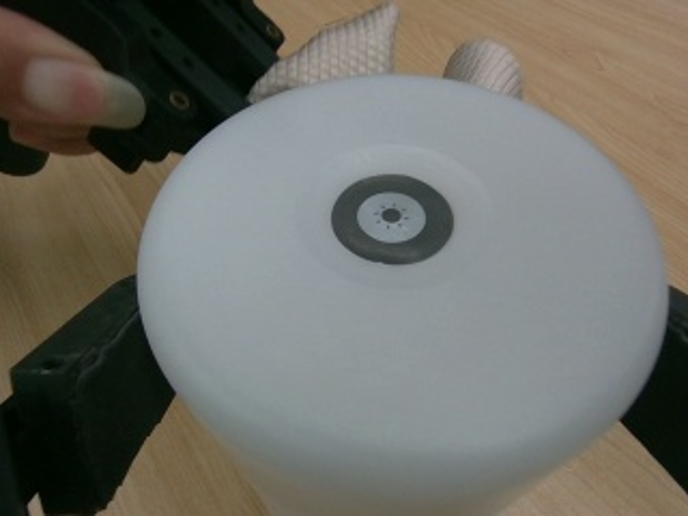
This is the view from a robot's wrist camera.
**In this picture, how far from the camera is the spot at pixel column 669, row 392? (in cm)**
Roughly 6.9 cm.

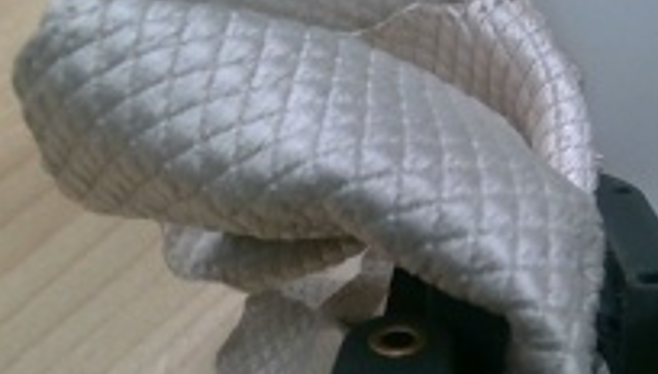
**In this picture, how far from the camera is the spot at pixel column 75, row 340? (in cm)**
Roughly 16.0 cm.

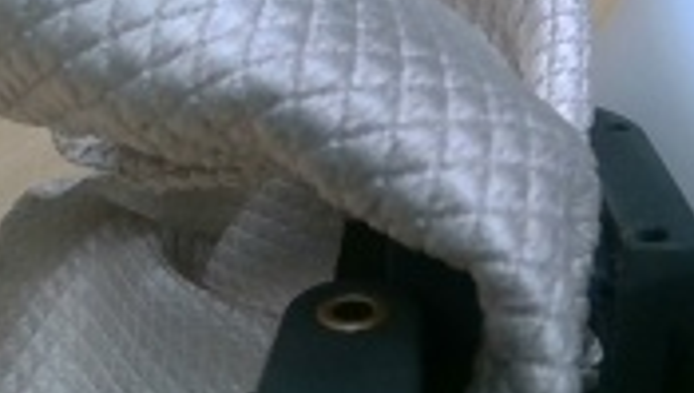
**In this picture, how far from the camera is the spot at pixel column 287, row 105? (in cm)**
Roughly 6.8 cm.

